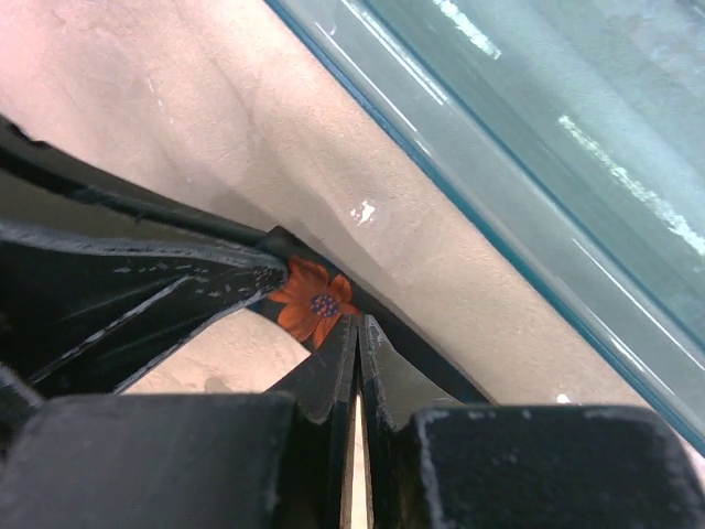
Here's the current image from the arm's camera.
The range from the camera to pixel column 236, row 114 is 17 cm.
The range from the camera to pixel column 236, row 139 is 18 cm.
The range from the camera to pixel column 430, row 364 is 17 cm.
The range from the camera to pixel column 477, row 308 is 16 cm.
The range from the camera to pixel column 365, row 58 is 15 cm.
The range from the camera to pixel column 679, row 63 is 13 cm.
